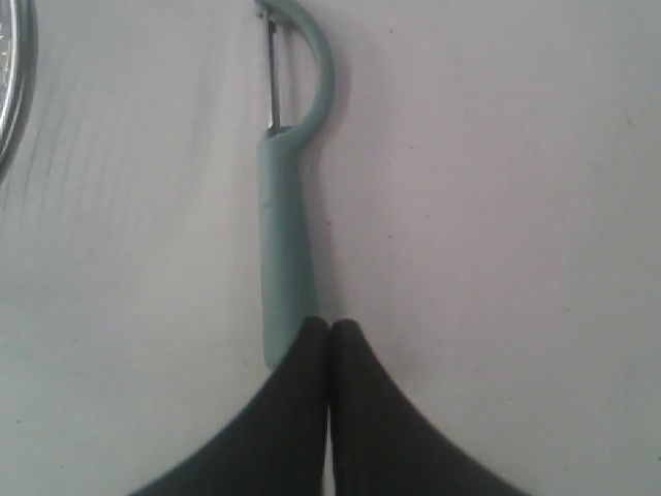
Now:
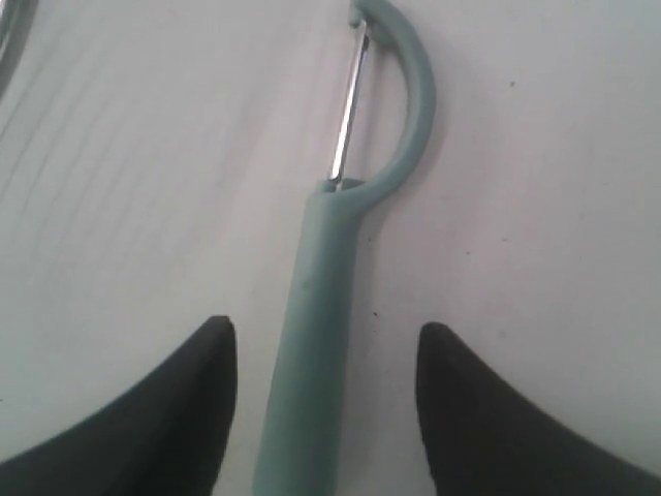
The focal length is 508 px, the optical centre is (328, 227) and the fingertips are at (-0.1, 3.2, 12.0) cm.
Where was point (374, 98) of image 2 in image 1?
[291, 68]
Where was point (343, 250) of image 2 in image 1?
[291, 177]
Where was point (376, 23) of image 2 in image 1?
[275, 10]
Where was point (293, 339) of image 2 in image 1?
[267, 246]
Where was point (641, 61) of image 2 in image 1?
out of view
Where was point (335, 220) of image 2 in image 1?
[280, 155]
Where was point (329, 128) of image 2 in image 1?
[262, 95]
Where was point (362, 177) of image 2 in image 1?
[294, 123]
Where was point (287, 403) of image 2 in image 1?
[273, 289]
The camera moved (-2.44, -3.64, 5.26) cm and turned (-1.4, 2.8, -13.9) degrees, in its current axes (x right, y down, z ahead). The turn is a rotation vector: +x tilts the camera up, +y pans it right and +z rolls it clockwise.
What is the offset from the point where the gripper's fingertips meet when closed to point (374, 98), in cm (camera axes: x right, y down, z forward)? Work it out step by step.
In image 1: (291, 68)
Lens distortion: small
Without the rotation = (291, 68) rotated by (1.4, -2.8, 13.9) degrees = (307, 47)
Parallax in x = 307 − 374 = -67 px
Pixels from centre = 307 − 328 = -21 px
Depth = (focal length × move right − pixels from centre × move ahead) ÷ parallax = (508 × (-2.44) − (-21) × 5.26) ÷ (-67) = (-1239.52 − (-110.46)) ÷ (-67) = -1129.06 ÷ (-67) = 16.9 cm
Right of the camera = (x − centre x) × depth ÷ focal length = (374 − 328) × 16.9 ÷ 508 = 1.5 cm
Down from the camera = (y − centre y) × depth ÷ focal length = (98 − 227) × 16.9 ÷ 508 = -4.3 cm
From the fingertips = (right, down, depth) − fingertips = (1.5, -4.3, 16.9) − (-0.1, 3.2, 12.0) = (1.6, -7.5, 4.9) cm
Between the fingers? no
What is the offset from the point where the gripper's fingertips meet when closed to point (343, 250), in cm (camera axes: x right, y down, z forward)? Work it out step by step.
In image 1: (291, 177)
Lens distortion: small
Without the rotation = (291, 177) rotated by (1.4, -2.8, 13.9) degrees = (281, 154)
Parallax in y = 154 − 250 = -96 px
Pixels from centre = 154 − 227 = -73 px
Depth = (focal length × move down − pixels from centre × move ahead) ÷ parallax = (508 × (-3.64) − (-73) × 5.26) ÷ (-96) = (-1849.12 − (-383.98)) ÷ (-96) = -1465.14 ÷ (-96) = 15.3 cm
Right of the camera = (x − centre x) × depth ÷ focal length = (343 − 328) × 15.3 ÷ 508 = 0.5 cm
Down from the camera = (y − centre y) × depth ÷ focal length = (250 − 227) × 15.3 ÷ 508 = 0.7 cm
From the fingertips = (right, down, depth) − fingertips = (0.5, 0.7, 15.3) − (-0.1, 3.2, 12.0) = (0.6, -2.5, 3.3) cm
Between the fingers? no
